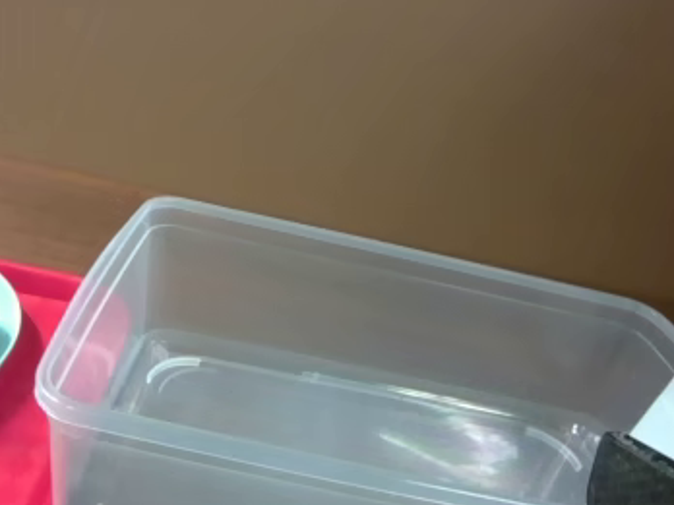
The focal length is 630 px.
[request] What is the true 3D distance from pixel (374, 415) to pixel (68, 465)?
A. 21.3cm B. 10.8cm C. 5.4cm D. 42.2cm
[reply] A. 21.3cm
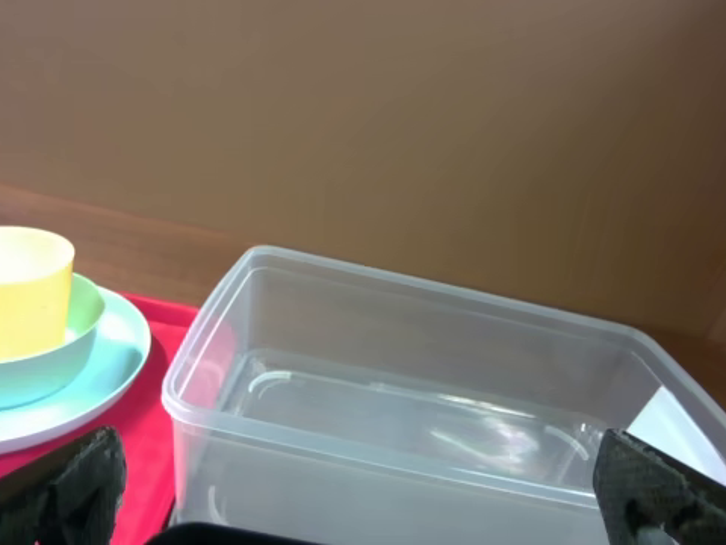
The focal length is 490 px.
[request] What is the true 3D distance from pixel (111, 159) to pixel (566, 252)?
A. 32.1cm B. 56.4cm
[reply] B. 56.4cm
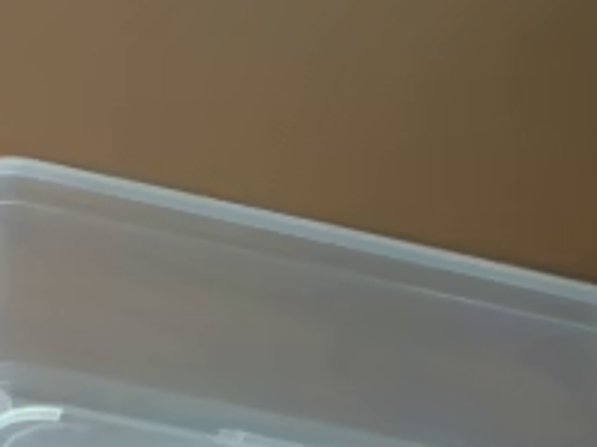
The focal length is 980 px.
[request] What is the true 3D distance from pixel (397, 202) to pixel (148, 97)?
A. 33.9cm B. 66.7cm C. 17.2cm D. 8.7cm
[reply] C. 17.2cm
